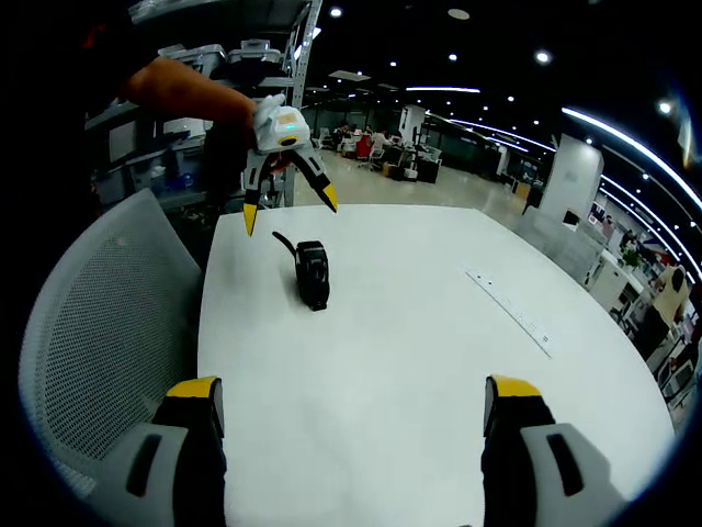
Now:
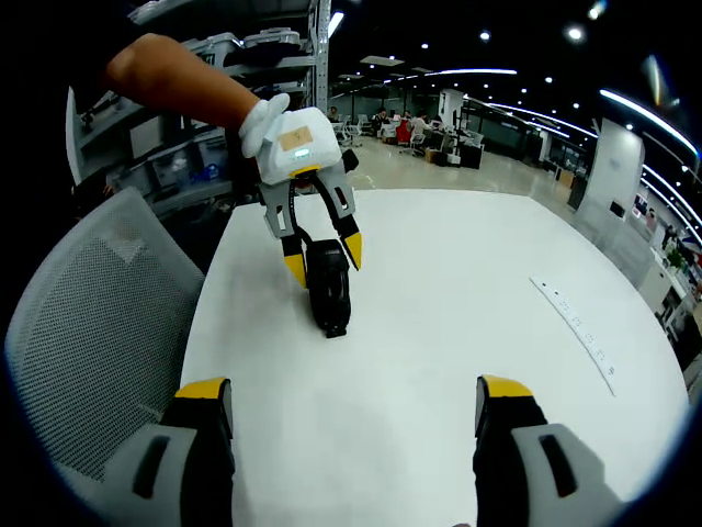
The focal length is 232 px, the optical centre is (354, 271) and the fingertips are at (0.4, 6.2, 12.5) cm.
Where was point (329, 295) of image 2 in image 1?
[316, 278]
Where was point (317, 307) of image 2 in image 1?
[306, 290]
